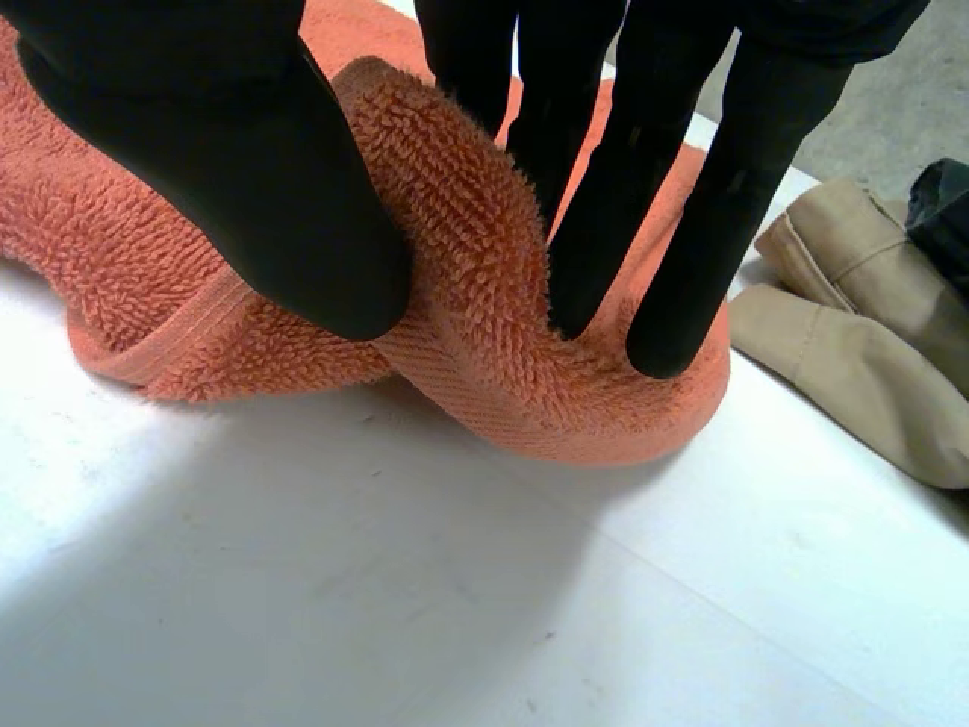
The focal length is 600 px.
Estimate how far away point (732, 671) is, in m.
0.132
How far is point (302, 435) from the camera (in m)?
0.134
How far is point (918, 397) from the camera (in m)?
0.209
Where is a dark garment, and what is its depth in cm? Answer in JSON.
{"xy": [936, 223], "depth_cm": 22.4}
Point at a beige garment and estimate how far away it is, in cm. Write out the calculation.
Pixel: (856, 370)
Edges: (833, 417), (894, 335)
Apparent span = sqrt((894 - 833)**2 + (417 - 335)**2) = 102 px
True span ~ 3.7 cm
Depth = focal length * true span / apparent span = 600 * 3.7 / 102 = 21.8 cm
